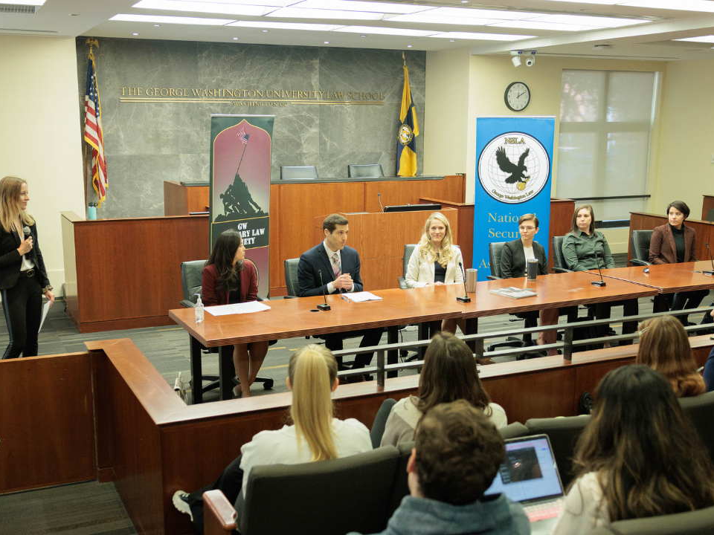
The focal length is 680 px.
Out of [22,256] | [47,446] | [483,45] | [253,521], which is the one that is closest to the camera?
[253,521]

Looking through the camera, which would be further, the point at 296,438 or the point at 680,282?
the point at 680,282

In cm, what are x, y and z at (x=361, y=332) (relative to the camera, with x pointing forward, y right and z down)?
(481, 3, 46)

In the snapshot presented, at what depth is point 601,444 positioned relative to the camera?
184 centimetres

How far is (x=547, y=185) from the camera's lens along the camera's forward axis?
754 centimetres

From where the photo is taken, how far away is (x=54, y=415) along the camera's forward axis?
3.67 metres

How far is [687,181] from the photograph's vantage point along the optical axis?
37.4 feet

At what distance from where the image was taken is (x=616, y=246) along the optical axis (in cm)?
1145

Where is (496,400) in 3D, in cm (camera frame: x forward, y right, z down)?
(362, 74, 71)

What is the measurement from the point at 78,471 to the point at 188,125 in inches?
257

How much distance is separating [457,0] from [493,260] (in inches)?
89.4

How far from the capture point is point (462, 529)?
1.46 meters

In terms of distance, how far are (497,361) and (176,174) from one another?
576cm

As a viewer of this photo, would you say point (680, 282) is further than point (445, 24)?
No

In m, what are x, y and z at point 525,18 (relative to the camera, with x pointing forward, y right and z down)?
(7.21, 1.78, -2.64)

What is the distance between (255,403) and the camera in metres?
3.08

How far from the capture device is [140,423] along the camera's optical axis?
10.2 feet

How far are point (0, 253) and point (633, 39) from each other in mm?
7143

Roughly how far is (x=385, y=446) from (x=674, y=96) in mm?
11143

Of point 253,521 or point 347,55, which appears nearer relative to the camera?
point 253,521

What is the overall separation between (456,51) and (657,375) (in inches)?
357

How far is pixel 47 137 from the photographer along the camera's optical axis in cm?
781

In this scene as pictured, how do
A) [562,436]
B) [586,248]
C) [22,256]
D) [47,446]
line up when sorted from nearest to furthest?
[562,436]
[47,446]
[22,256]
[586,248]
